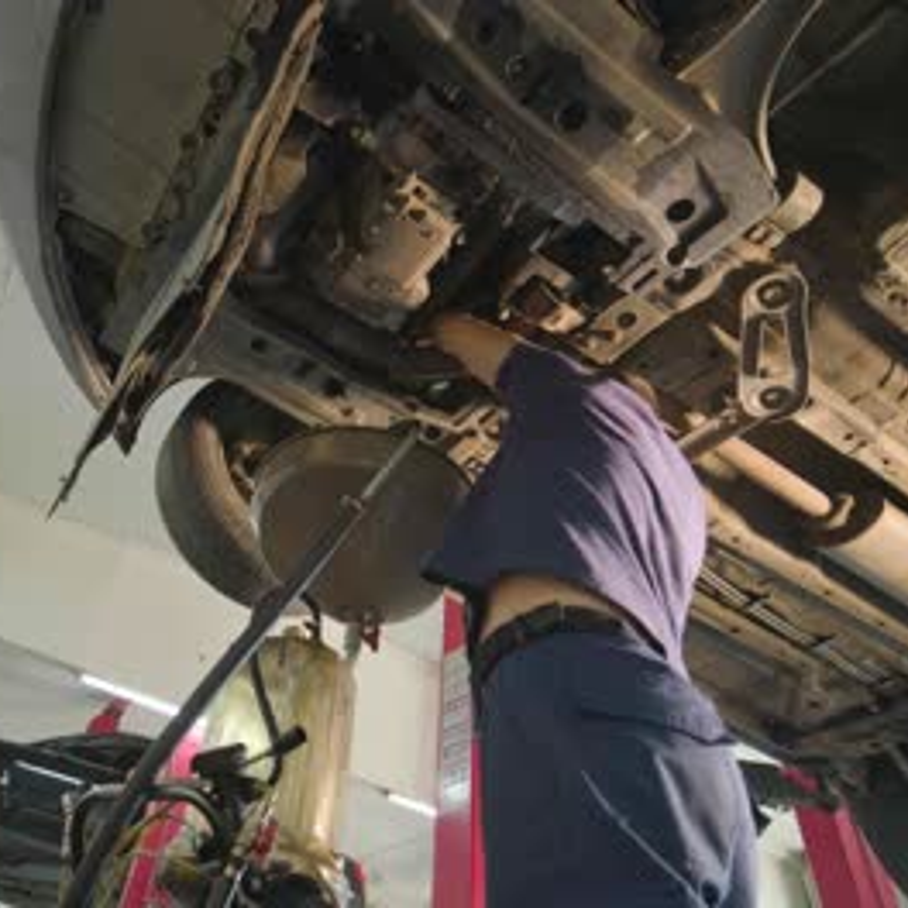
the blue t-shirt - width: 0.60 metres.
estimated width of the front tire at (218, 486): 0.25 metres.
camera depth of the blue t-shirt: 1.67 metres.
